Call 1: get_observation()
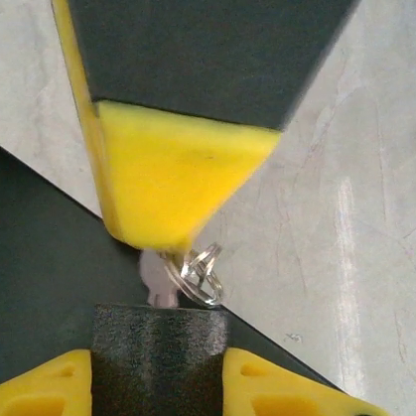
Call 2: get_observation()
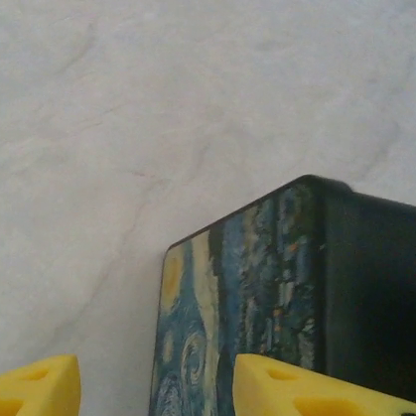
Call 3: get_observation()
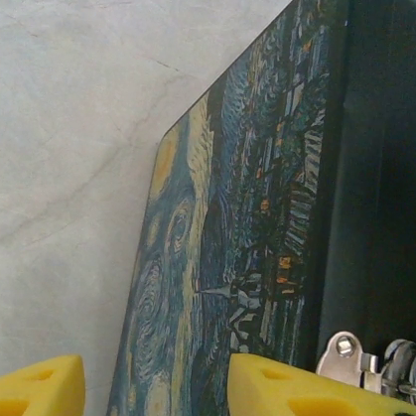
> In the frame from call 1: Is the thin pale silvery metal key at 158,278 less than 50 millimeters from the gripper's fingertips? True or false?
True.
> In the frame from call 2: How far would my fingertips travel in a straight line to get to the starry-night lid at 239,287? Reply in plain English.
That's about 93 millimeters.
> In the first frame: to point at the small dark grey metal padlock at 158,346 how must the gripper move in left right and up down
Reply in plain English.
The move is 0 millimeters right and 11 millimeters up.
